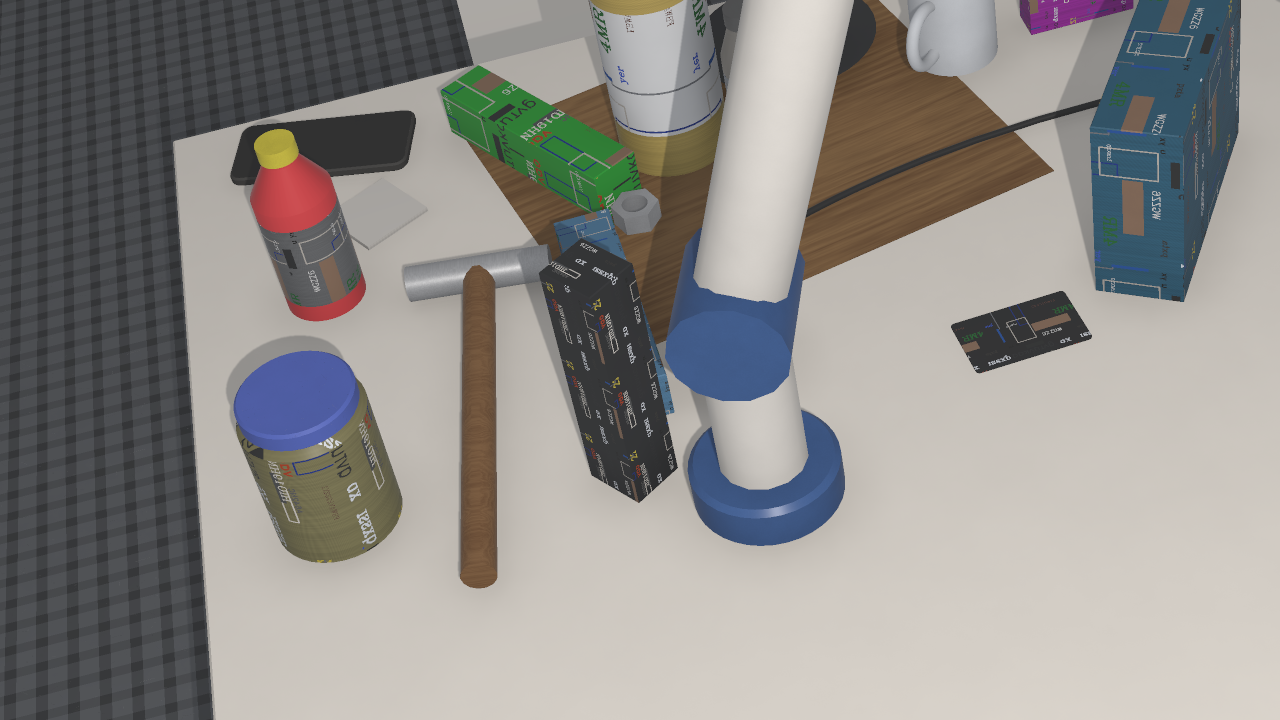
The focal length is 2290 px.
Say the depth of the nut at pixel (636, 211).
[A] 4.22 meters [B] 1.15 meters [C] 2.73 meters [D] 1.77 meters
Answer: [D]
Say the depth of the jar at pixel (317, 456).
[A] 1.48 meters [B] 2.92 meters
Answer: [A]
Say the depth of point (1002, 128).
[A] 3.05 meters [B] 1.76 meters [C] 1.02 meters [D] 5.28 meters
Answer: [B]
